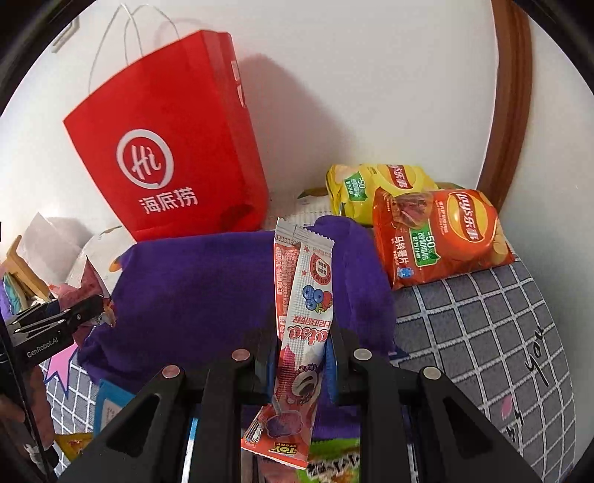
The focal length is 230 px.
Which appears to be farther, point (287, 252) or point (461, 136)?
point (461, 136)

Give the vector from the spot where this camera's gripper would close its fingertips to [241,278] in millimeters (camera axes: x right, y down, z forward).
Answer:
(-72, -7, 134)

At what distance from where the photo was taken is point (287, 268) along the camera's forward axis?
0.10 metres

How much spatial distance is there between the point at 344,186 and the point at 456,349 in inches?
9.23

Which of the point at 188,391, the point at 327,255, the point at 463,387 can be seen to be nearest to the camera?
the point at 188,391

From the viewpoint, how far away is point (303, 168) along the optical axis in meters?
0.37

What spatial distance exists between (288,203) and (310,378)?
30.6cm

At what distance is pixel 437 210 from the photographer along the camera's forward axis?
0.22 meters

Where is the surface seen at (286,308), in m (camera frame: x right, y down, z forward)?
(-0.006, 0.023, 0.094)

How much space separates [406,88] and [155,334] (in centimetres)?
49.5

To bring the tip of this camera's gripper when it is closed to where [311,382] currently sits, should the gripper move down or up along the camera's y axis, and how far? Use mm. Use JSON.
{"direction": "down", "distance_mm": 22}

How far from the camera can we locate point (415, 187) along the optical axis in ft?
0.93

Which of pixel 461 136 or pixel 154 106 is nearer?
pixel 154 106

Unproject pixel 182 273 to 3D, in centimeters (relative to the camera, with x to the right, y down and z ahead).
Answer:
(-16.0, 2.7, 27.7)

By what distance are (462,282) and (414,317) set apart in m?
0.08

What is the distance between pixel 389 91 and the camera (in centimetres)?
27.1

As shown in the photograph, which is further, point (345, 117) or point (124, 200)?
point (345, 117)

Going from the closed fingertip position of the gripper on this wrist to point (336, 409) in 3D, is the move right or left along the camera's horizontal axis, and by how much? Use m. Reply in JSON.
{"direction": "right", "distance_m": 0.028}

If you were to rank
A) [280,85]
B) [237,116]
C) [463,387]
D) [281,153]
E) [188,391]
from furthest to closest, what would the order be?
[281,153]
[280,85]
[237,116]
[463,387]
[188,391]

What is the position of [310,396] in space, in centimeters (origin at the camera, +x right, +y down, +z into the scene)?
(0.4, 6.6, 9.1)

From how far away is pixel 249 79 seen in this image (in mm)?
252

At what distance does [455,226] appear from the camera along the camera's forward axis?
8.50 inches

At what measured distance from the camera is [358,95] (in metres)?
0.28

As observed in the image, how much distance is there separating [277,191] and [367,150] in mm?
173

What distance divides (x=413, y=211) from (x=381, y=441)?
0.23 meters

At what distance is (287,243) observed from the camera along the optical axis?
0.10m

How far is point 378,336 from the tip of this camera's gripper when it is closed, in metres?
0.08
